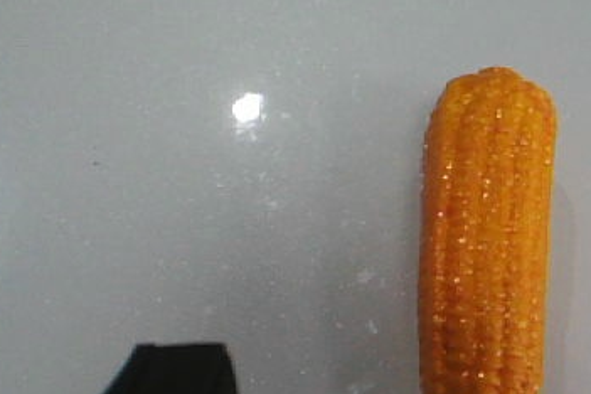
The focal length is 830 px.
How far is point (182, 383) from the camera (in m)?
0.098
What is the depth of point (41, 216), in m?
0.308
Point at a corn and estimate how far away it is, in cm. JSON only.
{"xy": [490, 140], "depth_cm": 27.5}
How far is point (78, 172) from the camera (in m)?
0.316
